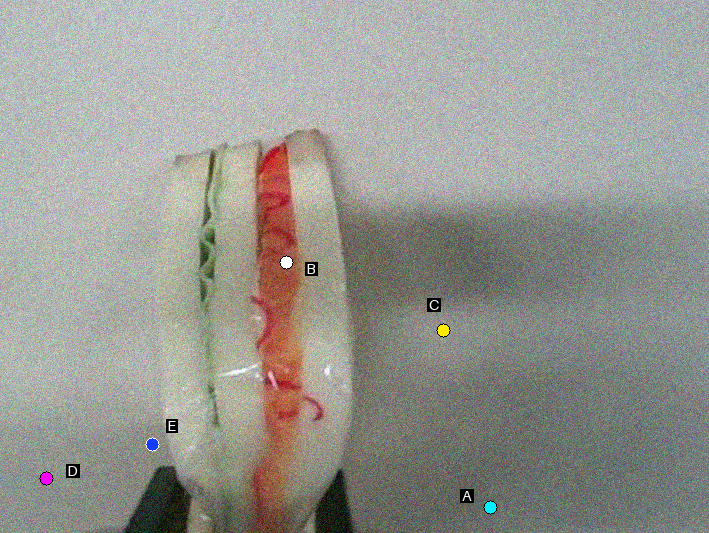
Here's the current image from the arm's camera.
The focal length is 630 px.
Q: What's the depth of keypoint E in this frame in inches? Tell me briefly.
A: Looking through the camera, keypoint E is about 8.6 inches away.
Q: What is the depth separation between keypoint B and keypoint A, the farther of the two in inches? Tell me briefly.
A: Keypoint A sits deeper in the scene than keypoint B, by 3.1 inches.
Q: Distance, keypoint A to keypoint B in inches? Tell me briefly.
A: A string stretched from keypoint A to keypoint B would measure 5.3 inches.
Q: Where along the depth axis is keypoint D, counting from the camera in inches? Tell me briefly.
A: From where the picture was taken, keypoint D is about 8.7 inches away.
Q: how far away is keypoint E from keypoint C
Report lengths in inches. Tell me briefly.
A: From keypoint C to keypoint E it is 4.4 inches.
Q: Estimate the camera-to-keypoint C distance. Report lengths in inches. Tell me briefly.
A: The z-distance from the camera to keypoint C is 8.3 inches.
